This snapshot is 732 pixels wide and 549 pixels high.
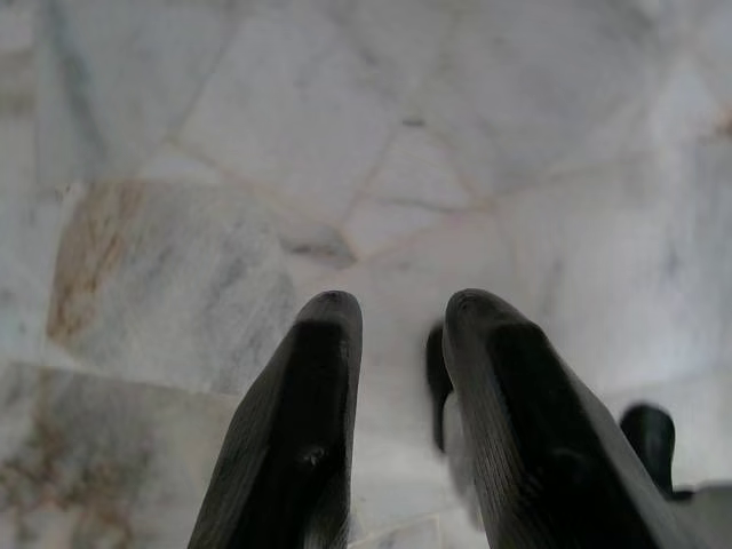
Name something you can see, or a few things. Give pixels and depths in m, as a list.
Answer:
- marble floor (172, 148): 0.782 m

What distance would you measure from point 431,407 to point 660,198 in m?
0.450

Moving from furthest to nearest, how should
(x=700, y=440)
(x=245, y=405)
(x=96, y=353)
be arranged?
(x=96, y=353) → (x=700, y=440) → (x=245, y=405)

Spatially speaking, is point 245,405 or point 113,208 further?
point 113,208

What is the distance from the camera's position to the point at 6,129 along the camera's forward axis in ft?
2.767

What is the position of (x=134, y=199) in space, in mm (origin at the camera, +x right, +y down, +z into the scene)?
(-397, -125, 770)

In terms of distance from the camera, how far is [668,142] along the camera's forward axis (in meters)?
0.670

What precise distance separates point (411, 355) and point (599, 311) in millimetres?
279

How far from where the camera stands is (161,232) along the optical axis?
745 mm

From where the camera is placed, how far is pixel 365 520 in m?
0.675

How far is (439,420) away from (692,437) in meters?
0.351

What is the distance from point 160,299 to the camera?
732 millimetres

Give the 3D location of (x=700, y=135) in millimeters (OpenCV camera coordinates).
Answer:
(480, -202, 665)

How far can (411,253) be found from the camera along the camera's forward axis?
691 mm

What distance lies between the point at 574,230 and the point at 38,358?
2.877ft

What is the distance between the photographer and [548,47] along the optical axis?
0.736 m

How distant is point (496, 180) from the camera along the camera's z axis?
687 mm

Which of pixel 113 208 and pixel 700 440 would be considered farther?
pixel 113 208
